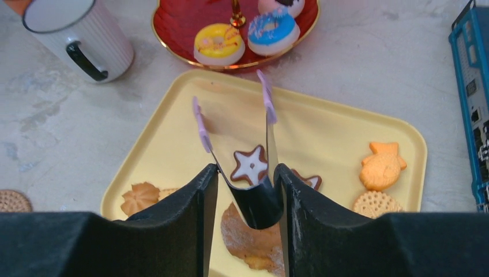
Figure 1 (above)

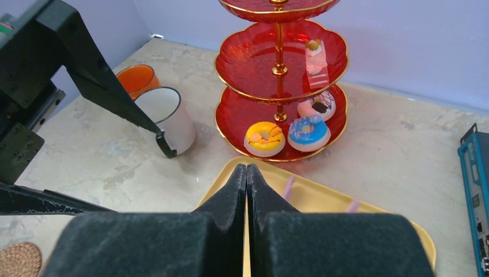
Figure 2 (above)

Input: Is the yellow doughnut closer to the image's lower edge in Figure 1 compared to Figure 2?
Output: no
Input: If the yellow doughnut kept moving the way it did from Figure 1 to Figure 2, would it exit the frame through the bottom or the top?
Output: the bottom
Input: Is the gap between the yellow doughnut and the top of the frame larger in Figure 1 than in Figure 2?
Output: no
